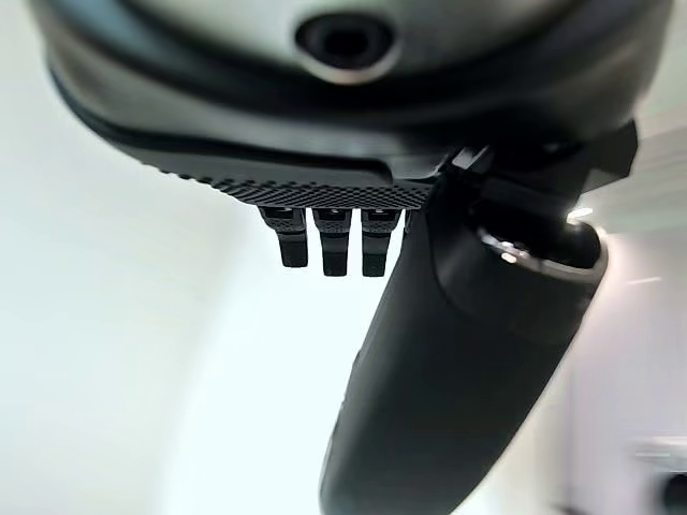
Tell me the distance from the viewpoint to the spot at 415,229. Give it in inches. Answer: 2.8 inches.
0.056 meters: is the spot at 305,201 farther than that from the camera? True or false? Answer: True.
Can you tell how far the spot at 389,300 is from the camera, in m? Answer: 0.079 meters.
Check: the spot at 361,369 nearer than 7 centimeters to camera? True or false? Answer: False.
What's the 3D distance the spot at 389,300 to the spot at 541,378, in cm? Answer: 3.7 centimeters.
